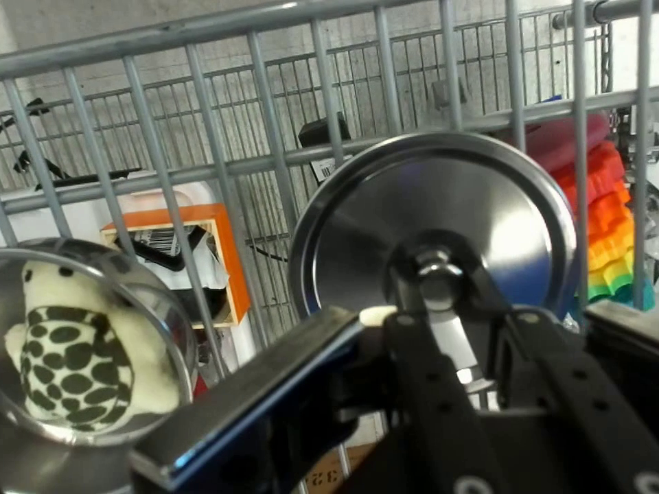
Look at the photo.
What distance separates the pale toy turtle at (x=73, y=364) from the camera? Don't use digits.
One hundred seventy-two millimetres.

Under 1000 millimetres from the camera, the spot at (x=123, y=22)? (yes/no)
Yes.

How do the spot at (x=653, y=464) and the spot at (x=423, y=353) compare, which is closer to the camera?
The spot at (x=653, y=464).

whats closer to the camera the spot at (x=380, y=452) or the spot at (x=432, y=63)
The spot at (x=380, y=452).

